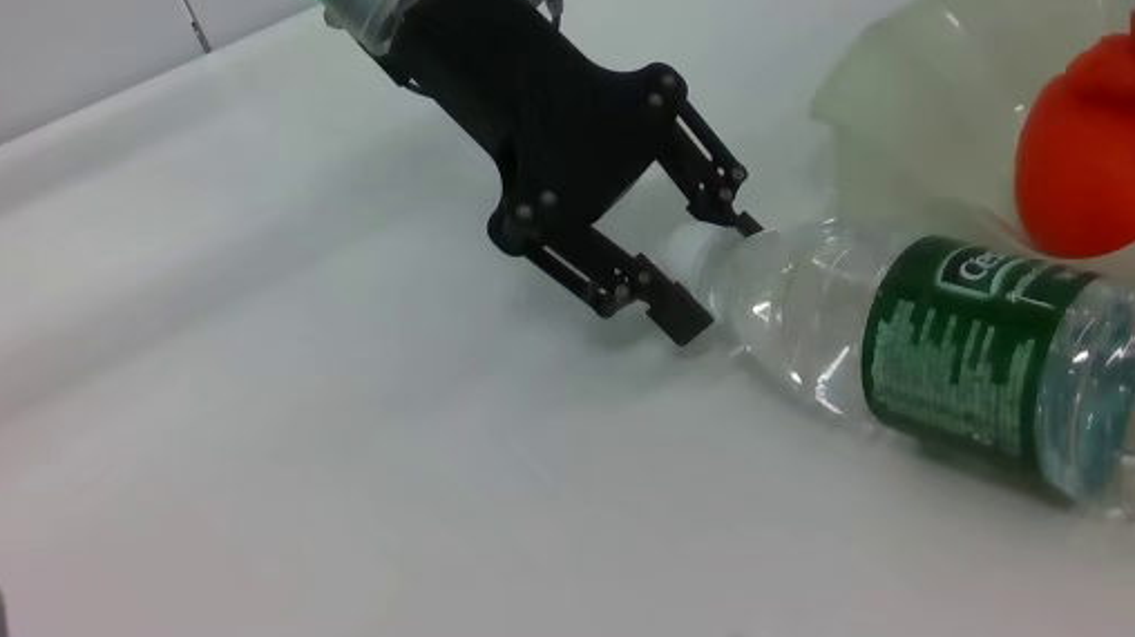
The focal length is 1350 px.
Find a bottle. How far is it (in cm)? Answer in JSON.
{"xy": [1069, 376], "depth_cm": 34.4}
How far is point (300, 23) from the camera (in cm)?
90.3
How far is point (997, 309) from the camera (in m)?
0.36
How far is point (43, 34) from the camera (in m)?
0.86
